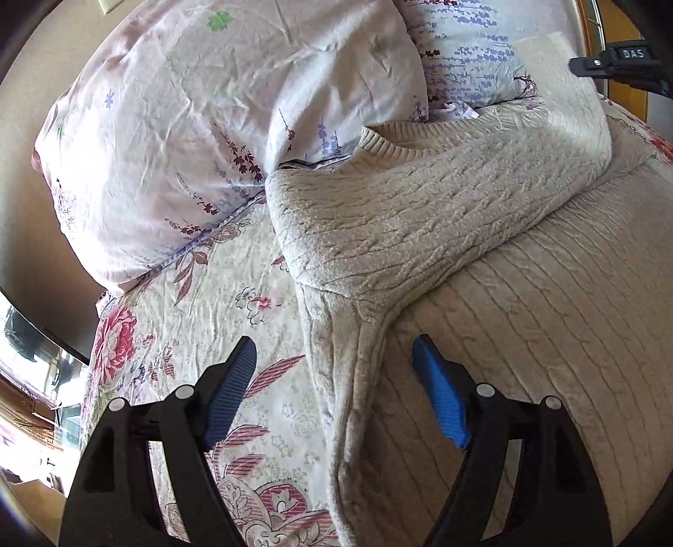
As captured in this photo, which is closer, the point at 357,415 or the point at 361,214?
the point at 357,415

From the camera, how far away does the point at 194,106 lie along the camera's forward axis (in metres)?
0.174

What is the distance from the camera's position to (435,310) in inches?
4.90

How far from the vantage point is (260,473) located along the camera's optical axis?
103 mm

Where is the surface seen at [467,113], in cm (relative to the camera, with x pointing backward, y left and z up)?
(-25.3, -16.9, 20.6)

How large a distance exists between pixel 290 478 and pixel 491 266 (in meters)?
0.154

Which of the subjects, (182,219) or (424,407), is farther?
(182,219)

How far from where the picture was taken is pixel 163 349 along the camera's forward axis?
0.186 m

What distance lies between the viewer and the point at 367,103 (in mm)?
215

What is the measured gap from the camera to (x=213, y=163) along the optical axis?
21.5 cm

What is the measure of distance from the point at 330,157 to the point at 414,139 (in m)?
0.093

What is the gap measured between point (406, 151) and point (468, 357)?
20.3 centimetres

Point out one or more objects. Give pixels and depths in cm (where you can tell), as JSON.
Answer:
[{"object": "floral bedspread", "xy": [202, 320], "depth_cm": 18.6}, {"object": "beige cable-knit sweater", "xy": [404, 219]}, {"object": "lifted sleeve", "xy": [576, 110]}]

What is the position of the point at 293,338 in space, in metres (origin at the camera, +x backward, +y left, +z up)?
(-0.142, 0.023, -0.036)

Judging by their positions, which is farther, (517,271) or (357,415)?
(517,271)

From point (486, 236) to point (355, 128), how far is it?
0.173m

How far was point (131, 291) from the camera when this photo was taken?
0.274m

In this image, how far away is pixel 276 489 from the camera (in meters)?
0.096
